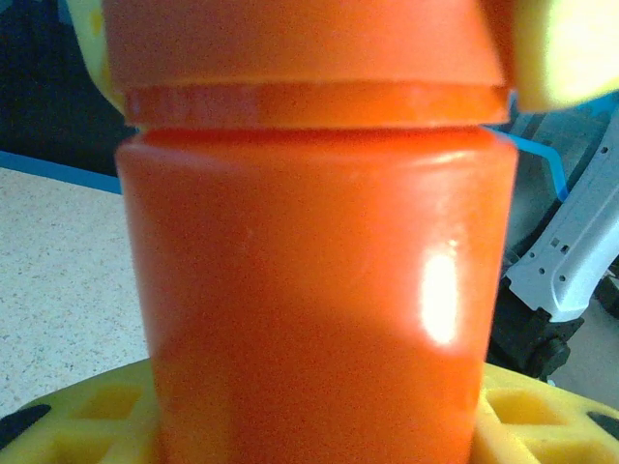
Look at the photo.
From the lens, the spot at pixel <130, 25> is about 44 mm away.
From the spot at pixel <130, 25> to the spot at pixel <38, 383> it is 380 mm.
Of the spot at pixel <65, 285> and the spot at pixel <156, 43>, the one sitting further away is the spot at pixel <65, 285>.
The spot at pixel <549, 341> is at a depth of 364 mm.
